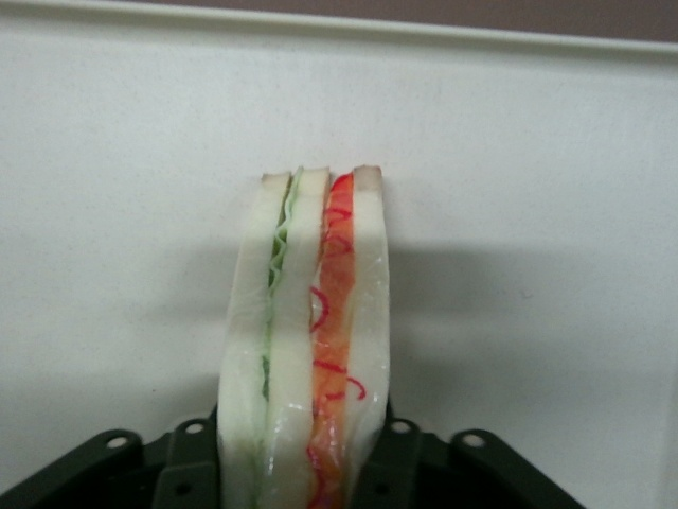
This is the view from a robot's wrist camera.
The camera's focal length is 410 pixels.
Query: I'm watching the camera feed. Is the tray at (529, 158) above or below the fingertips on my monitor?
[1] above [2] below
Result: 1
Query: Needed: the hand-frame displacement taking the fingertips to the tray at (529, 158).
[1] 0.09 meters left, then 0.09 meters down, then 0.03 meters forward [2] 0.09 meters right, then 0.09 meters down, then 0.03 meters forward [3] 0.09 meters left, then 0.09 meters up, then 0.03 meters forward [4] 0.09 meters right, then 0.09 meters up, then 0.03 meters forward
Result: 4
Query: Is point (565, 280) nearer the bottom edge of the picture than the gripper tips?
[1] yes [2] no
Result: 2
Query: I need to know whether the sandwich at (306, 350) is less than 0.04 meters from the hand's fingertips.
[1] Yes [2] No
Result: 2
